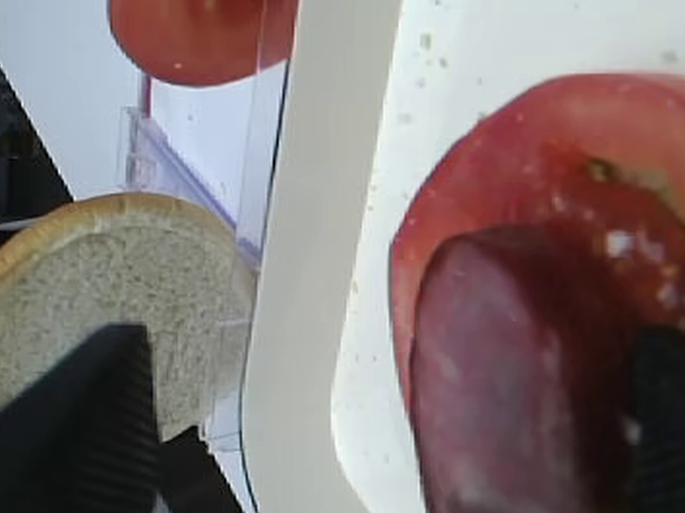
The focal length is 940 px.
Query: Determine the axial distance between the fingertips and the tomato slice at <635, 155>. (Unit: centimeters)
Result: 2.6 cm
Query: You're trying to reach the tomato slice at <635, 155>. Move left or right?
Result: right
